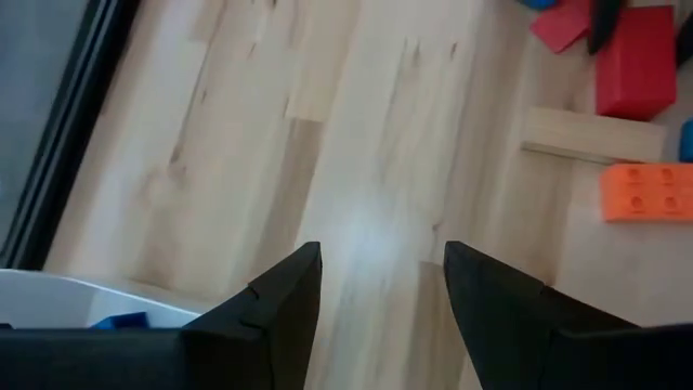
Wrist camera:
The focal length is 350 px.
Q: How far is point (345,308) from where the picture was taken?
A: 24.4 cm.
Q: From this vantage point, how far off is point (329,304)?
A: 24.7 cm.
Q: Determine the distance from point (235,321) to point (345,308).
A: 19.3 cm.
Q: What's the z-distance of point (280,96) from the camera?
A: 28.8 cm.
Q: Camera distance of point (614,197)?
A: 20.4 cm.
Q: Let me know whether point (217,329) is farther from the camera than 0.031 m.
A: Yep.
